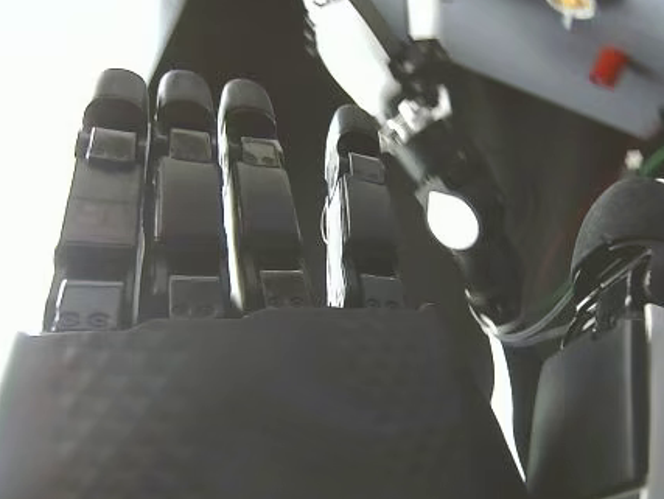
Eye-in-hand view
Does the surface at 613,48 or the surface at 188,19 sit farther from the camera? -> The surface at 188,19
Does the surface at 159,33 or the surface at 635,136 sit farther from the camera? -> The surface at 635,136
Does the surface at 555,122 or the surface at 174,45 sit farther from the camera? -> The surface at 555,122
